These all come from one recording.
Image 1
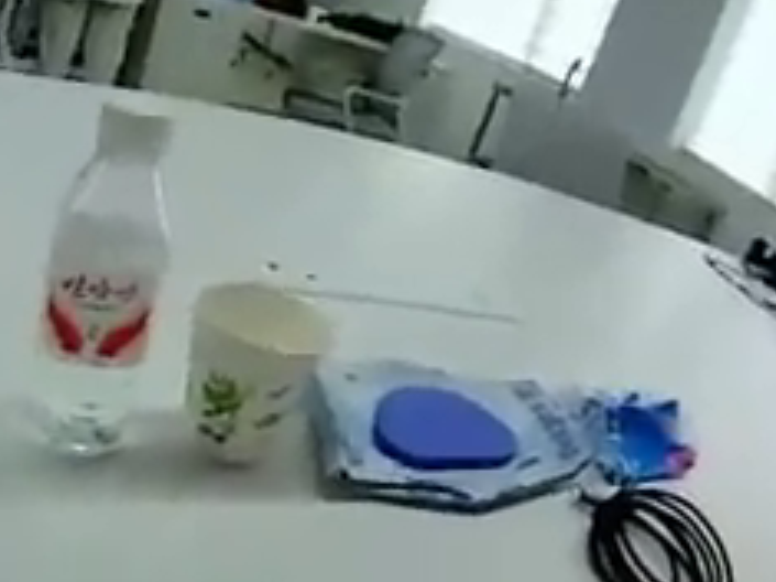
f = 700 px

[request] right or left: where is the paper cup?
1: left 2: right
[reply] 1
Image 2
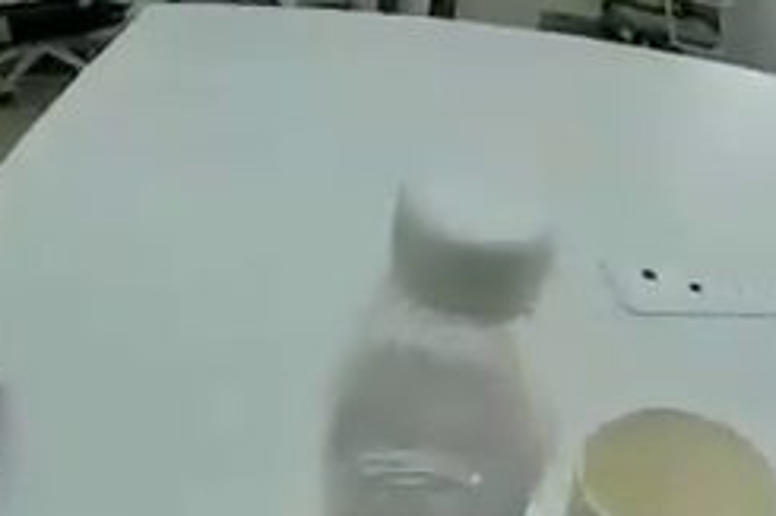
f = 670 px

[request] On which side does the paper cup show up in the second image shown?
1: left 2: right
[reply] 2
